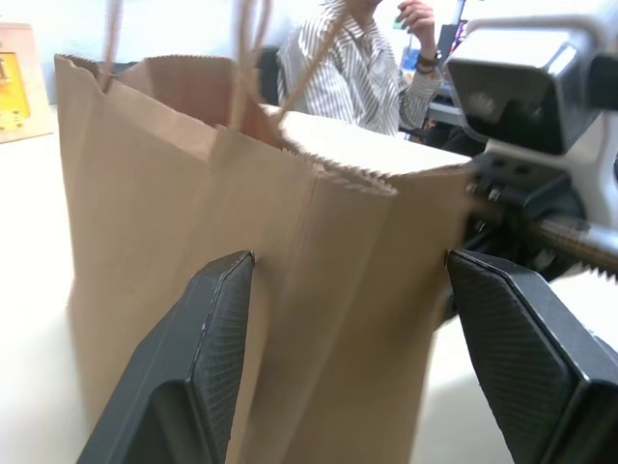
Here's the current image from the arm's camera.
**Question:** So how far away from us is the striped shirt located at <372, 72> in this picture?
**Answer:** Around 0.981m.

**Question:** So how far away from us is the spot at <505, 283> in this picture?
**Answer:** Around 0.075m.

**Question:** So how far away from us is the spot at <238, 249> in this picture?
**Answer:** Around 0.105m.

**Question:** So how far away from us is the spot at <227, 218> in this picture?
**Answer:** Around 0.110m.

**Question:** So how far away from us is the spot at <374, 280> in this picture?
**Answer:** Around 0.093m.

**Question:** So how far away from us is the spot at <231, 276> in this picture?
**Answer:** Around 0.078m.

